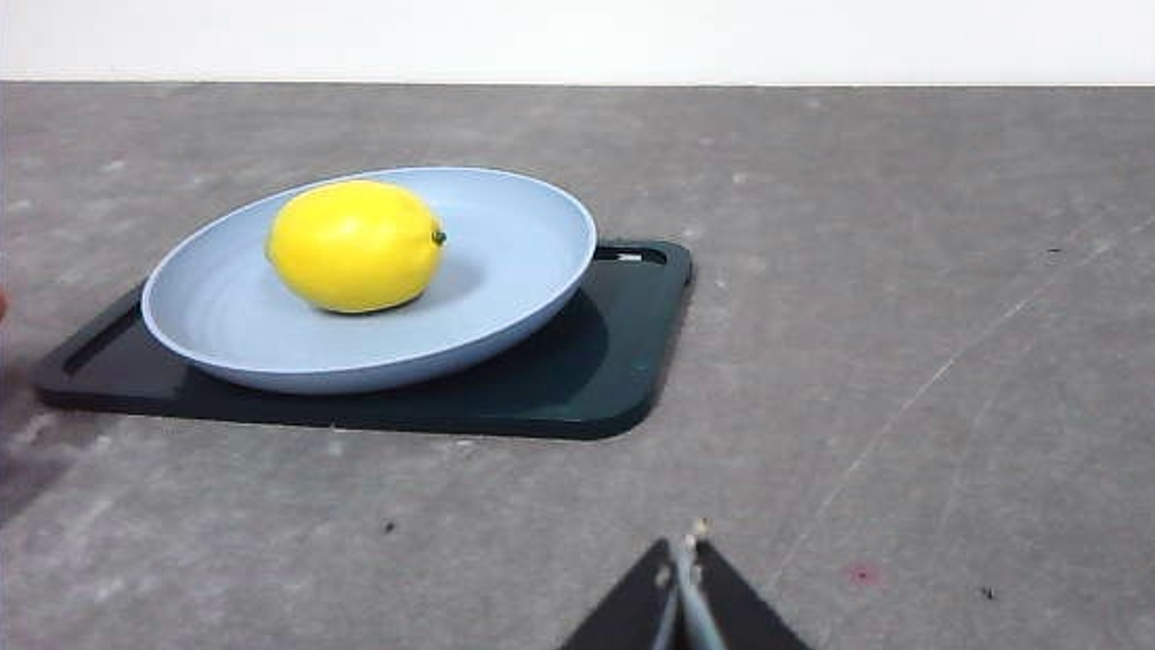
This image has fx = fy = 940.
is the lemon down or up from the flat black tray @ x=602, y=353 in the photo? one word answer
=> Up
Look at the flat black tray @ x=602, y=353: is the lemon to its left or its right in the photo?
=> Left
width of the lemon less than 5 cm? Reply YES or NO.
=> NO
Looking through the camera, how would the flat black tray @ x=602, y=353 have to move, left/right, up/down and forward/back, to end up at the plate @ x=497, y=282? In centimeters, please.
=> Left 5.4 cm, then up 3.5 cm, then forward 4.7 cm
